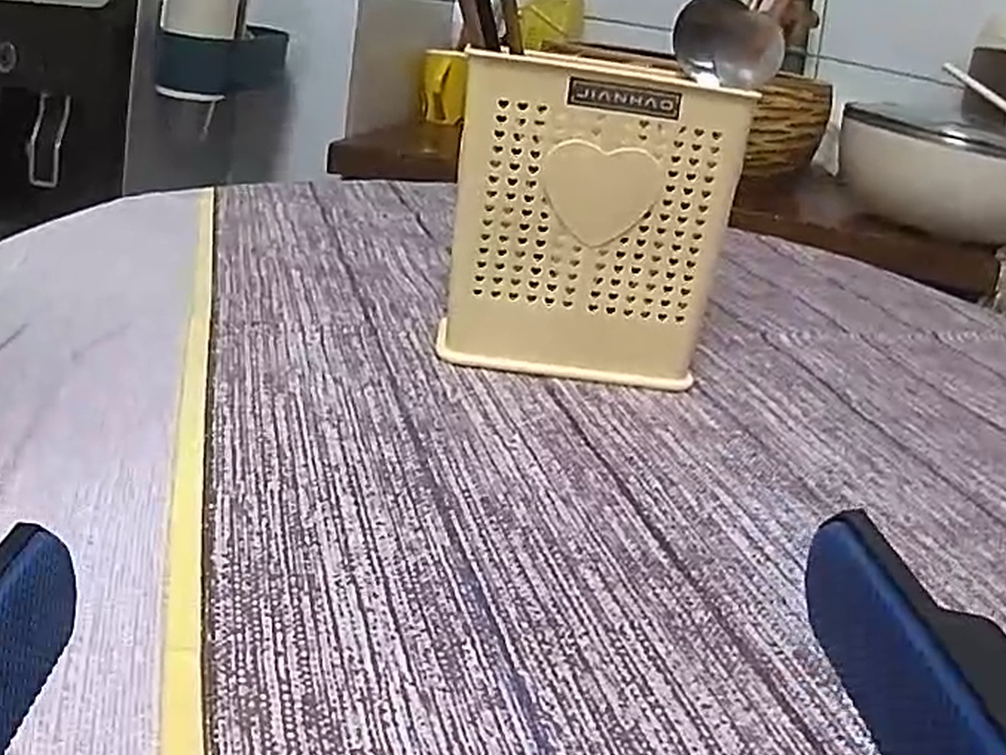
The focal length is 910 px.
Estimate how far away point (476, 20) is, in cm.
40.8
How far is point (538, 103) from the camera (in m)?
0.411
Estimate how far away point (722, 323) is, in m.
0.557
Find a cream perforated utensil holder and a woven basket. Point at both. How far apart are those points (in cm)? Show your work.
Cream perforated utensil holder: pixel (599, 176), depth ~ 41.9 cm
Woven basket: pixel (789, 122), depth ~ 99.0 cm
Difference in the image plane ~ 35.1 cm
Depth difference = 99.0 - 41.9 = 57.1 cm
Straight-line distance = sqrt(difference in the image plane**2 + depth difference**2) = sqrt(35.1**2 + 57.1**2) = 67.0 cm
